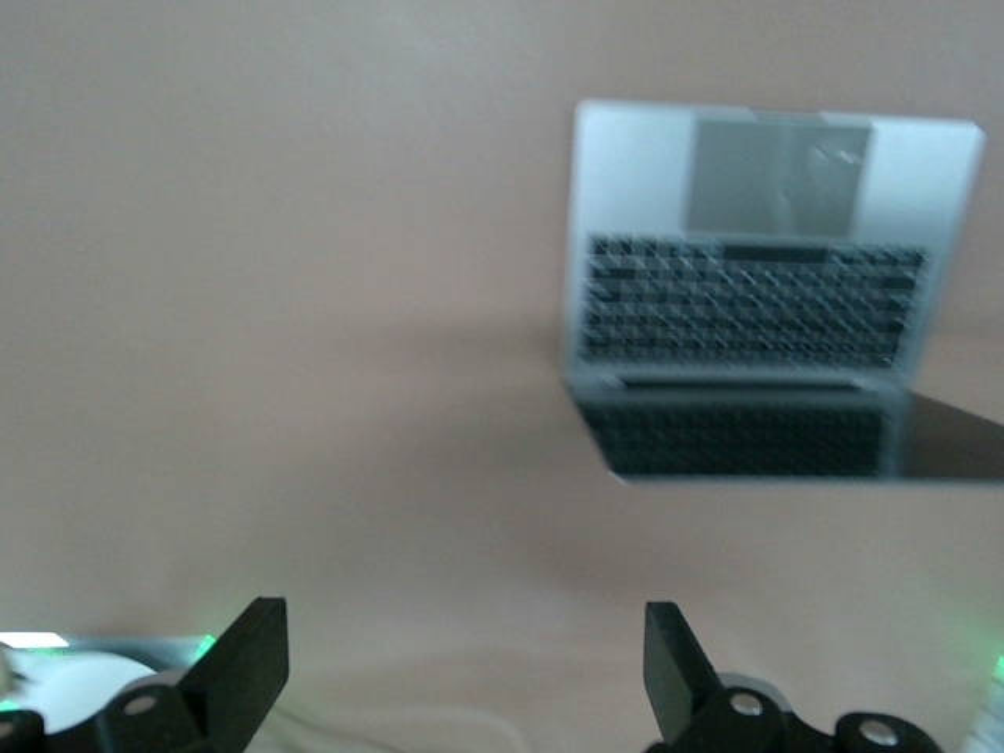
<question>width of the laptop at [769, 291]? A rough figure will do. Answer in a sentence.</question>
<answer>That'd be about 12 inches.</answer>
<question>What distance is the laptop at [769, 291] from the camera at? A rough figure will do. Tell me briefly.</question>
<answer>Somewhere near 19 inches.</answer>
